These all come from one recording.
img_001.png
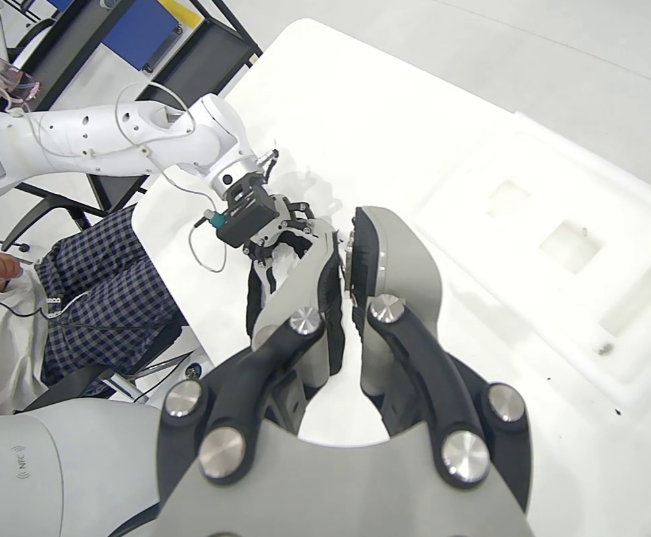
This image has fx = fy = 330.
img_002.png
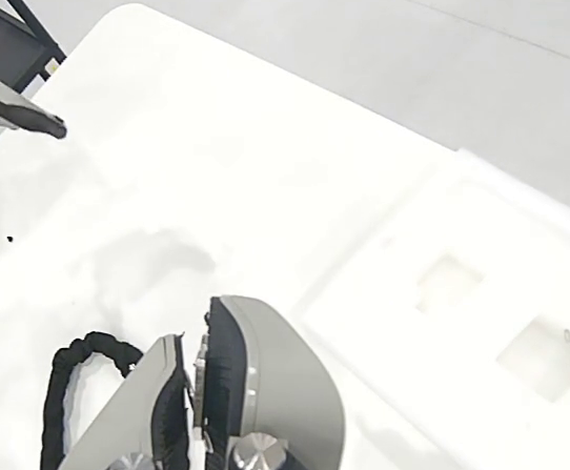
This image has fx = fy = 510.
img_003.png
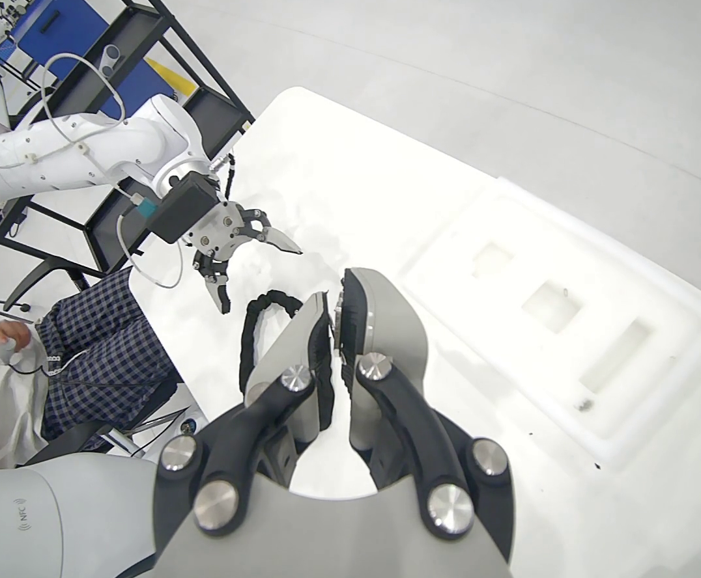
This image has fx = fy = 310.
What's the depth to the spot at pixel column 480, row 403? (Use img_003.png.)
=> 0.397 meters
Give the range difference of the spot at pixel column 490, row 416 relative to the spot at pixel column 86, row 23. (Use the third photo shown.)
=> -1.127 meters
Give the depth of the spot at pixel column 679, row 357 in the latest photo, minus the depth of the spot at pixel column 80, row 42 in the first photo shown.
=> -0.543 meters
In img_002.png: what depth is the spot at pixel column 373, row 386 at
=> 0.400 meters
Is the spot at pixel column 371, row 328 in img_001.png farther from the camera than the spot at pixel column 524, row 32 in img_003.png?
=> No
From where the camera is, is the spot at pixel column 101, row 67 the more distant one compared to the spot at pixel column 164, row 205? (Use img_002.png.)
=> Yes
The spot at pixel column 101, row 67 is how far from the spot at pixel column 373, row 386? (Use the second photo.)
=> 0.557 meters
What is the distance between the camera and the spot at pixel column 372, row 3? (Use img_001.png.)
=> 1.387 meters
